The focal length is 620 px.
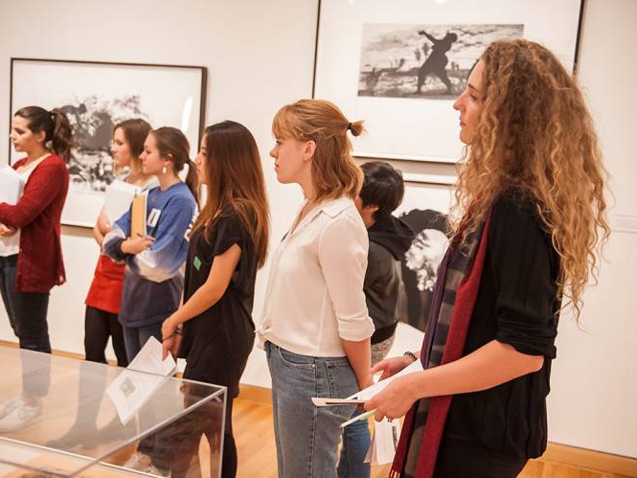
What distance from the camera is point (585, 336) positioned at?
140 inches

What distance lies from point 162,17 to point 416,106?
1.88 m

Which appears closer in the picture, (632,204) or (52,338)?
(632,204)

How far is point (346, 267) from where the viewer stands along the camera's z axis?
1741mm

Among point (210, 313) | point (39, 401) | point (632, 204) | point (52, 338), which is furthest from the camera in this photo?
point (52, 338)

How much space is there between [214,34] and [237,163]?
2.07 m

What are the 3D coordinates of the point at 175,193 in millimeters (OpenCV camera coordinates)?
(-669, -211, 2916)

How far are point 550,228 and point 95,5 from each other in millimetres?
4183

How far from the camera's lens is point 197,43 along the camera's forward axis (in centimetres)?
418

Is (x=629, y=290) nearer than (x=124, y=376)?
No

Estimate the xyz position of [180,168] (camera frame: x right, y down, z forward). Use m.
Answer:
(-0.67, -0.34, 3.02)

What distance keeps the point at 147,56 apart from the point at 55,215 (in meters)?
1.44

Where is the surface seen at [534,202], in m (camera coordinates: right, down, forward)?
(0.39, -0.07, 1.13)

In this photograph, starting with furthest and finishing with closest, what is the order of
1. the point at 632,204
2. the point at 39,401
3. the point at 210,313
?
the point at 632,204 > the point at 210,313 > the point at 39,401

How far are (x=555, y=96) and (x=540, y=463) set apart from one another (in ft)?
9.82

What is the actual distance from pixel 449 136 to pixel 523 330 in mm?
2707

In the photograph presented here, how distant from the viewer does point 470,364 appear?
1140 mm

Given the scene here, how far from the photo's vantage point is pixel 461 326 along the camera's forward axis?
1.19 m

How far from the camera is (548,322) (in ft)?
3.72

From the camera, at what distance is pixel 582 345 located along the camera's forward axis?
3.55 m

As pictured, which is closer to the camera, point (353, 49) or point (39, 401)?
point (39, 401)

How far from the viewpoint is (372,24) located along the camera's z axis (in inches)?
148

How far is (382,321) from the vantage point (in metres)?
2.53
